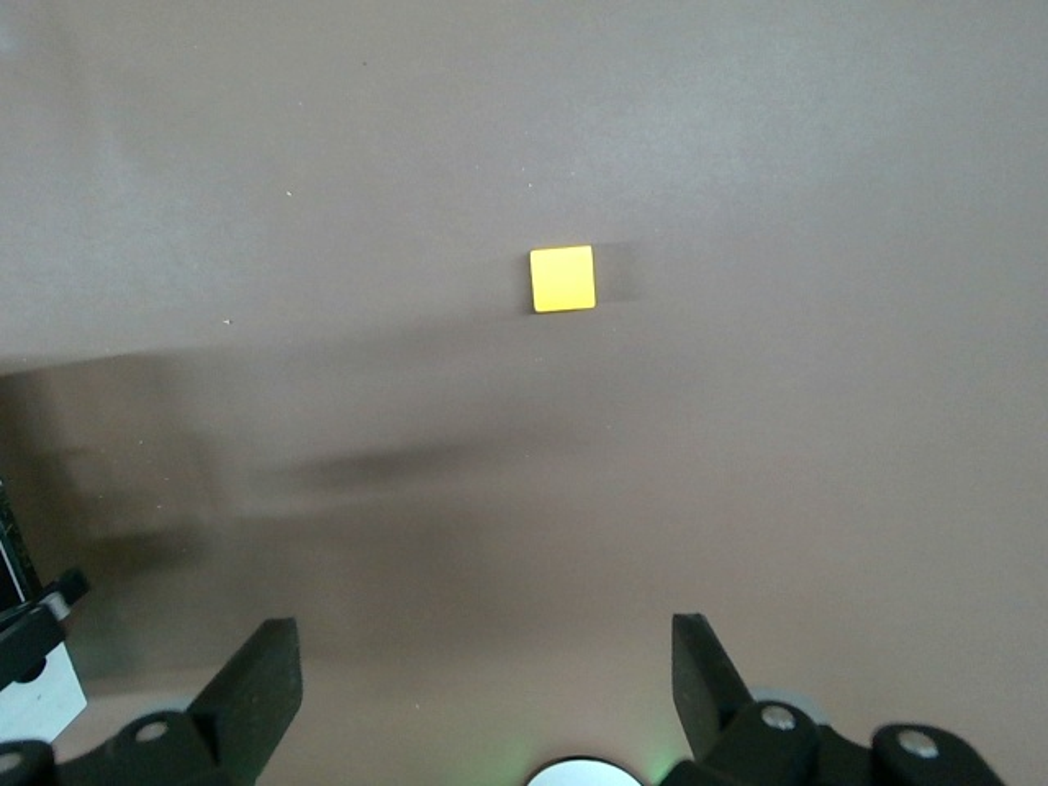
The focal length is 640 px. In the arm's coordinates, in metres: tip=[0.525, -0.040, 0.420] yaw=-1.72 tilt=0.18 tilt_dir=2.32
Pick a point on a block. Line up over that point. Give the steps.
Block: pixel (562, 279)
Going straight down, the gripper lands at: (562, 343)
Offset right in the picture ≈ 0.002 m
Offset up in the picture ≈ 0.061 m
Picture right, in the arm's axes = (cos(yaw), sin(yaw)) = (cos(-1.72), sin(-1.72)) = (-0.149, -0.989)
Picture up, in the arm's axes = (-sin(yaw), cos(yaw)) = (0.989, -0.149)
Move = offset right · picture right + offset up · picture up = 0.002 · (-0.149, -0.989) + 0.061 · (0.989, -0.149) = (0.060, -0.011) m
Target = tip + move = (0.525, -0.040) + (0.060, -0.011) = (0.585, -0.051) m
Length of the move = √(0.060² + (-0.011)²) = 0.061 m
Lined up already (within 0.02 m)? 0.061 ≥ 0.02, so no
